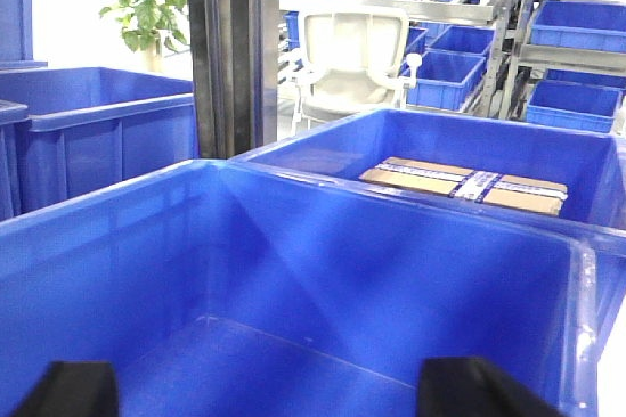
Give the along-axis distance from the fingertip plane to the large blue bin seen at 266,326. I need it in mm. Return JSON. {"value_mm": 360}
